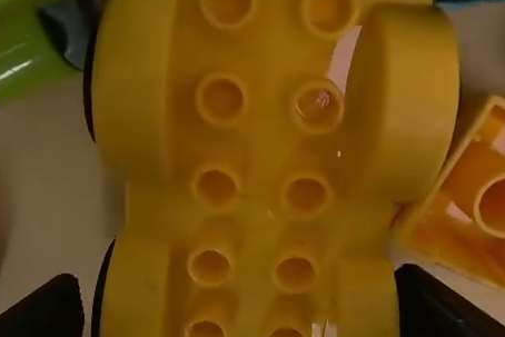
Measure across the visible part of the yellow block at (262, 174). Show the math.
Physical size ≈ 5.1 cm
Edges: (121, 174), (435, 174)
Apparent size = 435 - 121 = 314 px
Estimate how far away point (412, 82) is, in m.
0.064
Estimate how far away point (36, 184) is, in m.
0.108
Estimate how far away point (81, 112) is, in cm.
10.2
